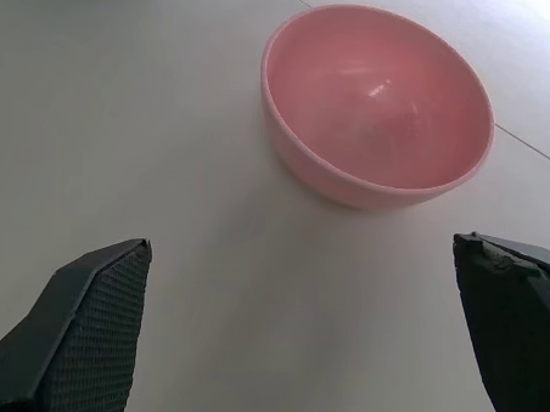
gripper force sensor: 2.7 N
<question>How far away from the viewer does the spot at pixel (386, 35) sit?</question>
<answer>I'd say 30.5 cm.</answer>
<question>Given the spot at pixel (532, 267) and the pink bowl near (377, 105), return the one closer to the camera.</question>
<answer>The spot at pixel (532, 267).</answer>
<question>Report the depth value at the spot at pixel (95, 272).</question>
<answer>Maybe 7.6 cm.</answer>
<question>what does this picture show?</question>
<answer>an empty pink bowl sits on a pale, smooth surface, with two dark gripper fingers showing at the lower left and right edges.</answer>
<question>Find the real distance, not the image one, between the pink bowl near (377, 105) and the spot at pixel (417, 107).</question>
<answer>They're about 2.5 cm apart.</answer>
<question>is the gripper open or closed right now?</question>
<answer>it's open</answer>
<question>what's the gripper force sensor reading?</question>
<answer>2.7 N</answer>
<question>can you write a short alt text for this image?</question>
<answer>a wrist camera view of a pink bowl on a light grey surface.</answer>
